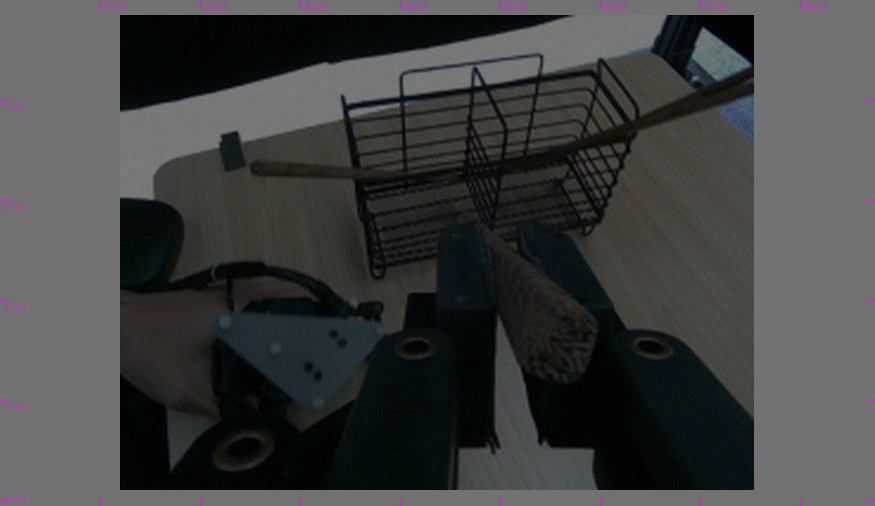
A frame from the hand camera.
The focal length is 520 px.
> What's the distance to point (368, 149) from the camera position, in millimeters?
532 mm.
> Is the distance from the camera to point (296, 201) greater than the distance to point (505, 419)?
Yes.
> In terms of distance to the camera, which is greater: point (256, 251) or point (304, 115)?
Point (304, 115).
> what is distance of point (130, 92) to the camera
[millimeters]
1220 mm.
